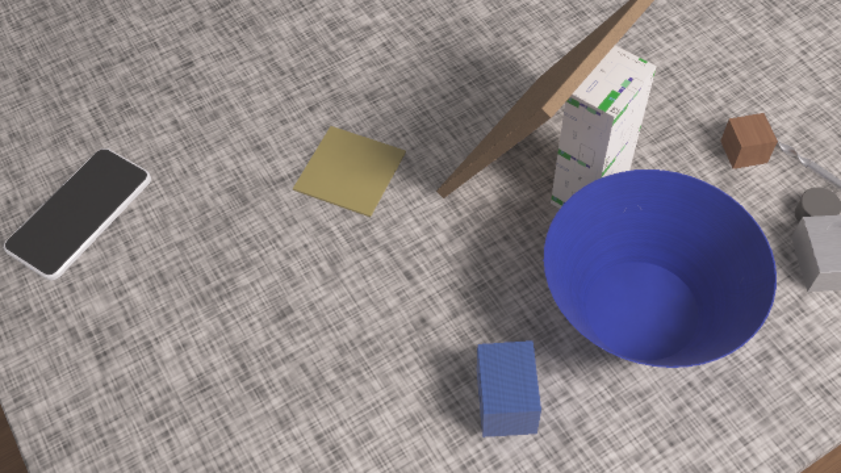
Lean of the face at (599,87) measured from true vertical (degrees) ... 90°
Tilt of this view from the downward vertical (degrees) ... 32°
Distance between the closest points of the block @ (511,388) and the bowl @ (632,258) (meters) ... 0.036m
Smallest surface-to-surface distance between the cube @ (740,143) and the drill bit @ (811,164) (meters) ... 0.006m
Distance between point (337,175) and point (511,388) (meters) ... 0.297m
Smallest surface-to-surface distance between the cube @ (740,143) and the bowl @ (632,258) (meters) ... 0.108m
